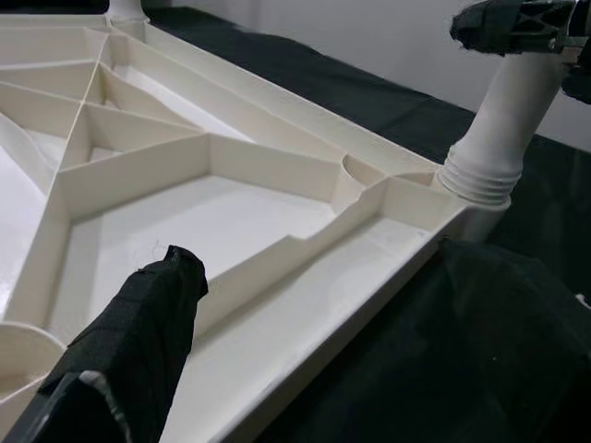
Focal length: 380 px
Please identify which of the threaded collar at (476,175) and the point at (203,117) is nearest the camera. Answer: threaded collar at (476,175)
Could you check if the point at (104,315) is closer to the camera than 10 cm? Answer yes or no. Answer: Yes.
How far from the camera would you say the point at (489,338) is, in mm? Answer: 81
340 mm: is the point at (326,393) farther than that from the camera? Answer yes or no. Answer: No.
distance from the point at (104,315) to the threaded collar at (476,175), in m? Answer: 0.253
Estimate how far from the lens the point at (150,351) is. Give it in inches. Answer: 2.8
